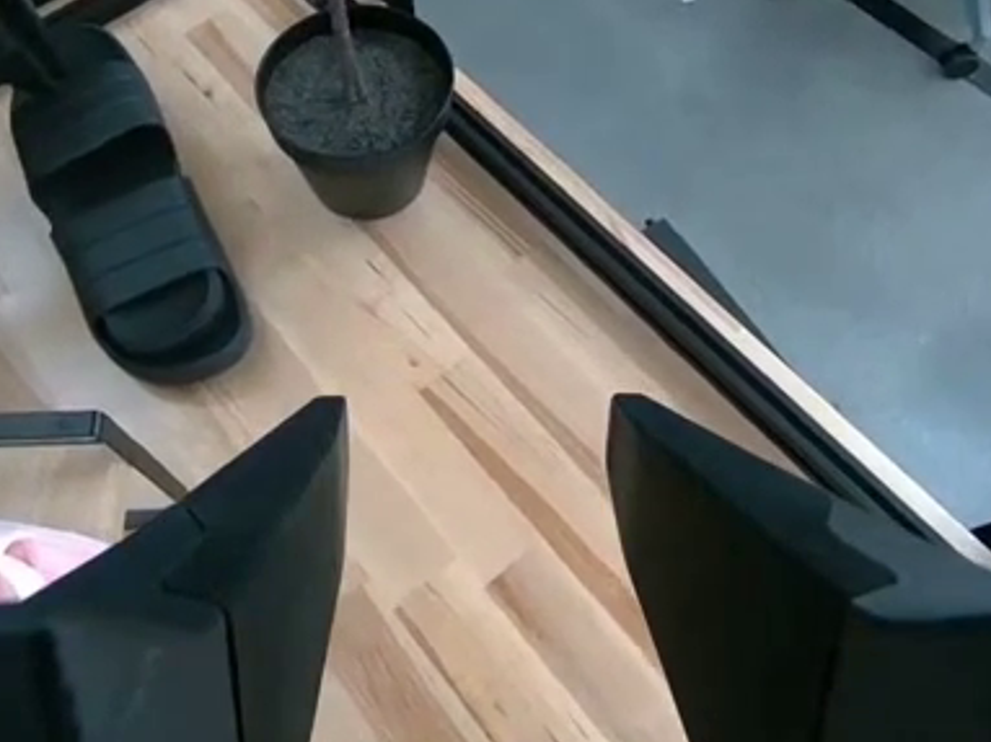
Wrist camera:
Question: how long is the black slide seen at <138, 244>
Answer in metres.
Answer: 0.206 metres

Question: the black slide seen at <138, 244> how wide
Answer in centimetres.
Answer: 9.1 centimetres

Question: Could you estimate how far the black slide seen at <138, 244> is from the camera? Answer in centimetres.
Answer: 51.3 centimetres

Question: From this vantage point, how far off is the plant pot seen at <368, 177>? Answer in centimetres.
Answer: 51.4 centimetres

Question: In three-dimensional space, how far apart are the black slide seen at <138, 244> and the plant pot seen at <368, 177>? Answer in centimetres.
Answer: 14.7 centimetres

